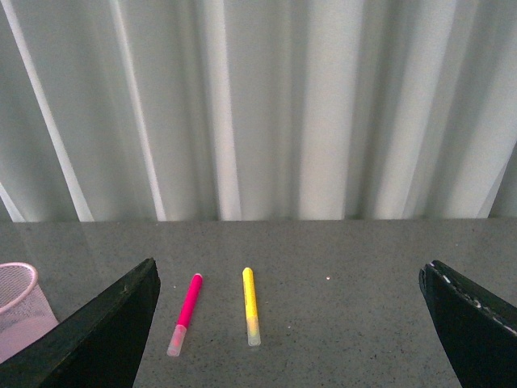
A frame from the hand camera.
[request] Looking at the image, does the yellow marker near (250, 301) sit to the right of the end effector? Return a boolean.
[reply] False
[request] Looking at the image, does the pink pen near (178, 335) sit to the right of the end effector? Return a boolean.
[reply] False
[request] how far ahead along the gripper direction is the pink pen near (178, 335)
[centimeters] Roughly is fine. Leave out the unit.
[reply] 19
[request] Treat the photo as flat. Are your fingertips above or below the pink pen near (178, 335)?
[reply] Above
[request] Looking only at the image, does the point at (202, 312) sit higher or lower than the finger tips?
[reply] Lower
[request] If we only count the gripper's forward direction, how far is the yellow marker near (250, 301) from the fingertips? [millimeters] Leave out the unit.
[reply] 244
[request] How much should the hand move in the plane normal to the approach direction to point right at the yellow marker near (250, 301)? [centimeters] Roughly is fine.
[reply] 2 to the left, 28 down
